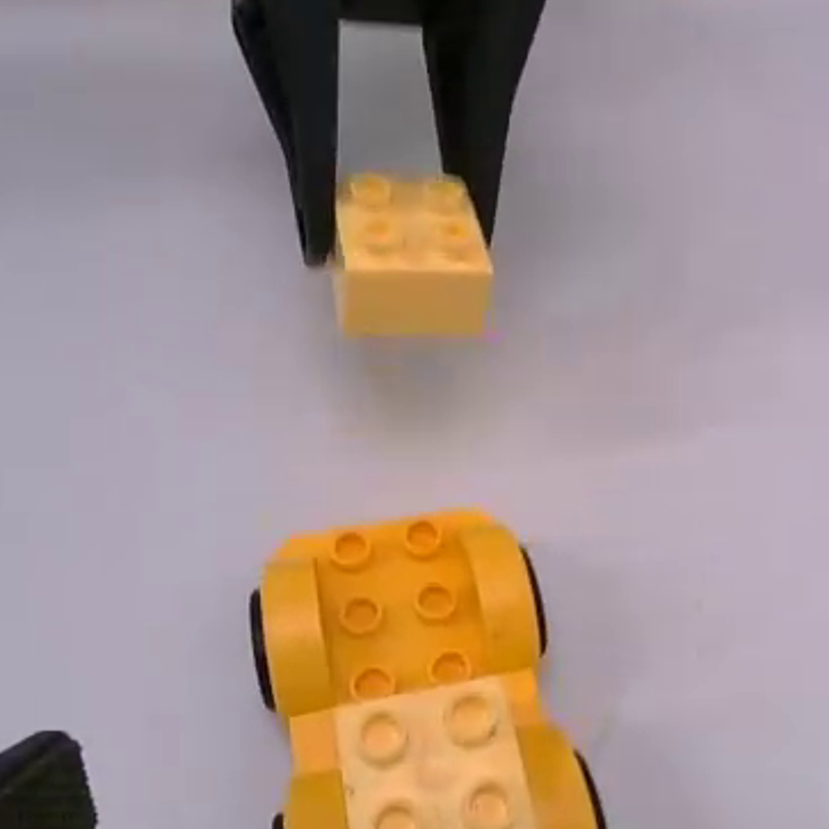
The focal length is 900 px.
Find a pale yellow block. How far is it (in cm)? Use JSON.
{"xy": [416, 307], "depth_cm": 19.1}
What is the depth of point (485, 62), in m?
0.197
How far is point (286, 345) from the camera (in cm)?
25.8
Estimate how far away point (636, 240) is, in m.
0.294
